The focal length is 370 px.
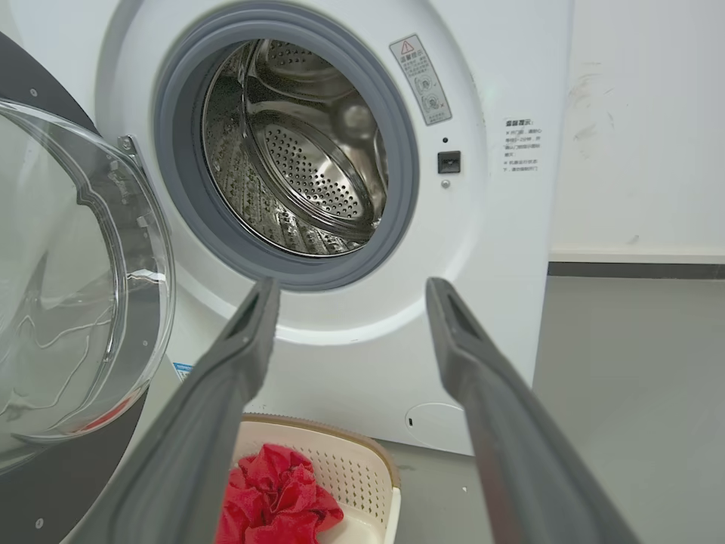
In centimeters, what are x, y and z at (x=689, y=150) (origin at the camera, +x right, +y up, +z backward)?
(70.4, 26.1, -80.3)

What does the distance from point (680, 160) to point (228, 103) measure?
0.976 metres

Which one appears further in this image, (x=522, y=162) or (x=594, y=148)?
(x=594, y=148)

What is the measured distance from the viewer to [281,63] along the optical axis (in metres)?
0.745

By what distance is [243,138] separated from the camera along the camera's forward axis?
81.5 cm

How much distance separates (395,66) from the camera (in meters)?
0.351

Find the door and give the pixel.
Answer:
(1, 264)

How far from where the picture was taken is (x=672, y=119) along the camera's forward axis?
78.4cm

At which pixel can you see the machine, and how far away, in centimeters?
[485,248], 40.0 centimeters

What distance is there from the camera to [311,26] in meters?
0.349

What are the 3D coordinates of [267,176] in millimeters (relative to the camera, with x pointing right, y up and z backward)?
(-224, 224, -861)

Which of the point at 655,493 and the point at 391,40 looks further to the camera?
the point at 655,493

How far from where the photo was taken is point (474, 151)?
368mm

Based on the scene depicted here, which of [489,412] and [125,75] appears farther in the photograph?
[125,75]

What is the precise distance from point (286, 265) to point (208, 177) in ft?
0.592

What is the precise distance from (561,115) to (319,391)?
0.495 m

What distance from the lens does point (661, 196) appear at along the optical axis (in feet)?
2.819

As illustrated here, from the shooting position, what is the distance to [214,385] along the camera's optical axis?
0.074m

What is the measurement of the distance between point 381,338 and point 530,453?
0.442 m
